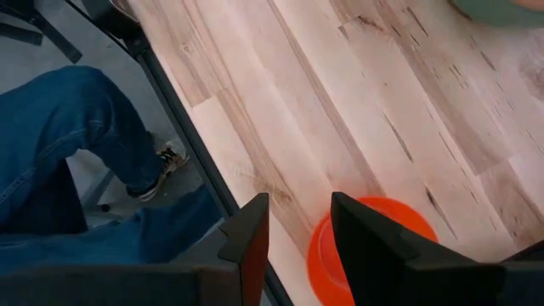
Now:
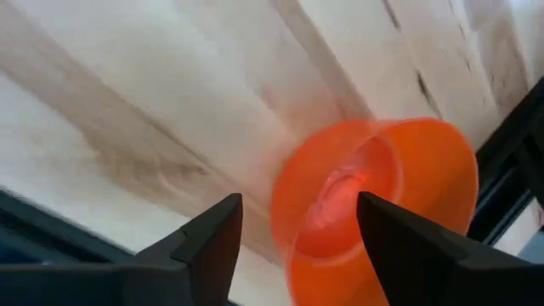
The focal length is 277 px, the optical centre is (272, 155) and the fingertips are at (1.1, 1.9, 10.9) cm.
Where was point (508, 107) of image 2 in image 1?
[526, 241]
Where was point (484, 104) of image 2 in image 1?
[494, 228]
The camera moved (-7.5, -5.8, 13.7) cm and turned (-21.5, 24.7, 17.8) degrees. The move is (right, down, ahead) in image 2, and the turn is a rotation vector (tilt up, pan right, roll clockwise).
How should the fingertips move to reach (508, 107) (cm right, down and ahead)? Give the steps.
Same point in image 1: (526, 241)
Lens distortion: small
Corrected for the turn = (526, 241) rotated by (21.5, -24.7, -17.8) degrees = (358, 80)
Parallax in x = 358 - 508 = -150 px
Pixels from centre = 358 - 272 = 86 px
Depth = (focal length * move right - pixels from centre * move ahead) / parallax = (277 * (-7.5) - 86 * 13.7) / (-150) = (-2077.5 - 1178.2) / (-150) = -3255.7 / (-150) = 21.7 cm
Right of the camera: about 18.7 cm
Down from the camera: about -3.8 cm
From the fingertips = (right, down, depth) - fingertips = (18.7, -3.8, 21.7) - (1.1, 1.9, 10.9) = (17.6, -5.7, 10.8) cm
Is that point where the fingertips would close? no
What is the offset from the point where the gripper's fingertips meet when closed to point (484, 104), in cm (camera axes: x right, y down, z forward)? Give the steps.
Same point in image 1: (494, 228)
Lens distortion: small
Corrected for the turn = (494, 228) rotated by (21.5, -24.7, -17.8) degrees = (337, 77)
Parallax in x = 337 - 484 = -147 px
Pixels from centre = 337 - 272 = 65 px
Depth = (focal length * move right - pixels from centre * move ahead) / parallax = (277 * (-7.5) - 65 * 13.7) / (-147) = (-2077.5 - 890.5) / (-147) = -2968 / (-147) = 20.2 cm
Right of the camera: about 15.6 cm
Down from the camera: about -3.8 cm
From the fingertips = (right, down, depth) - fingertips = (15.6, -3.8, 20.2) - (1.1, 1.9, 10.9) = (14.5, -5.7, 9.3) cm
Is that point where the fingertips would close? no
